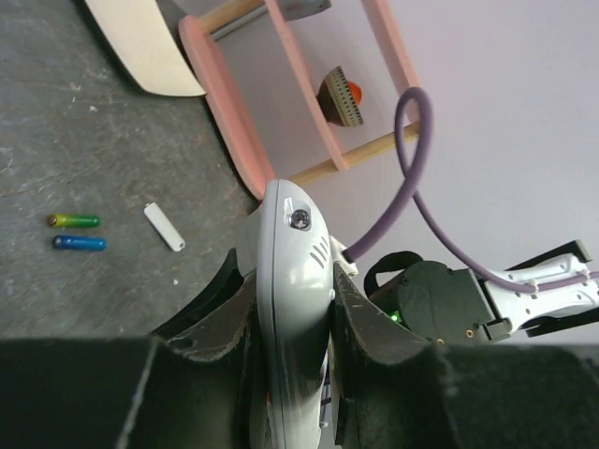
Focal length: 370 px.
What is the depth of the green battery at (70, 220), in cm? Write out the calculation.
Actual span ≈ 4.1 cm
Endpoints: (47, 220), (99, 222)
Span in pixels = √((99 - 47)² + (222 - 220)²) = 52 px
Distance from the camera = focal length × actual span / span in pixels = 370 × 4.1 / 52 = 29.2 cm
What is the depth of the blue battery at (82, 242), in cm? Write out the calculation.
Actual span ≈ 4.2 cm
Endpoints: (52, 241), (106, 244)
Span in pixels = √((106 - 52)² + (244 - 241)²) = 54 px
Distance from the camera = focal length × actual span / span in pixels = 370 × 4.2 / 54 = 28.8 cm
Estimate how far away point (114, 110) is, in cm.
41.7
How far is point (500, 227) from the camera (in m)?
0.801
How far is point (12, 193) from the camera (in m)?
0.265
